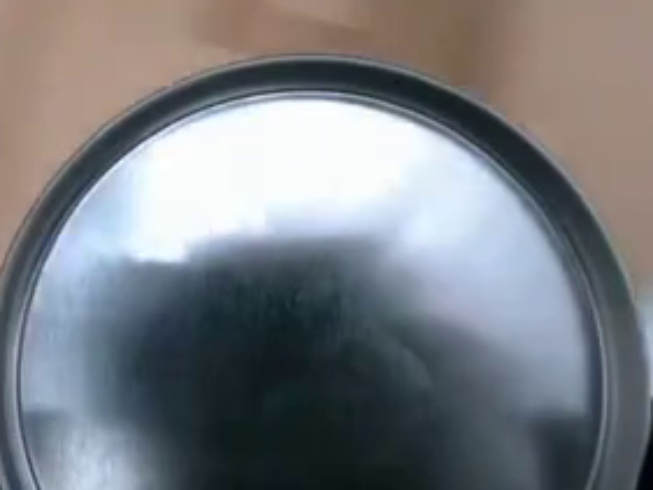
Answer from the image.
(1) What is the depth value of the can near 312,358 in mm?
Solution: 84 mm
(2) What depth would a depth sensor at the camera report for point 115,342 in mm?
Solution: 81 mm
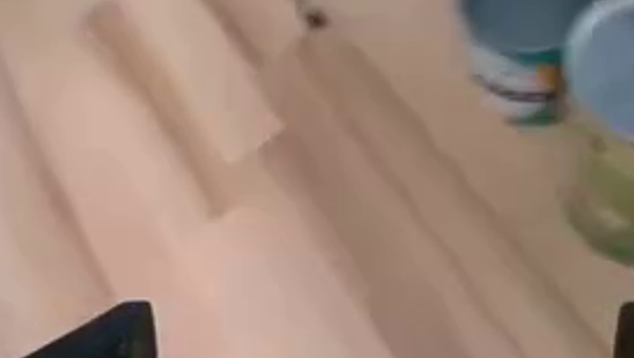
(3) What is the depth value of point 498,91 in mm?
Solution: 337 mm
(4) What depth would a depth sensor at the camera report for point 330,5 in mm?
Solution: 417 mm
